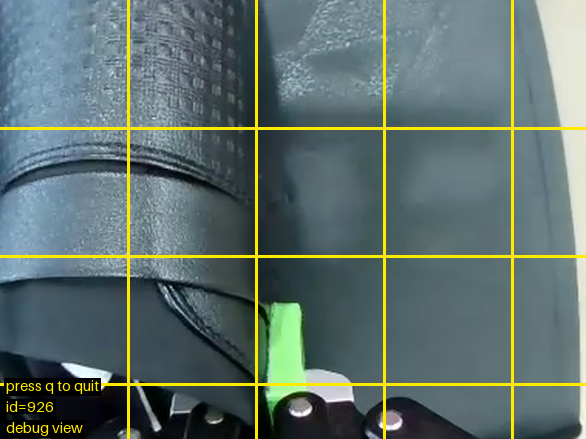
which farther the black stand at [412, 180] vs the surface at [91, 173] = the black stand at [412, 180]
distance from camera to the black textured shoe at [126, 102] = 111 mm
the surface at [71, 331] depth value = 97 mm
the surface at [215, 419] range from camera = 103 mm
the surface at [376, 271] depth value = 209 mm
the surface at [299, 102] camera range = 196 mm
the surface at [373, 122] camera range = 195 mm
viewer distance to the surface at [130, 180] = 107 mm
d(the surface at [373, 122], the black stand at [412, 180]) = 25 mm
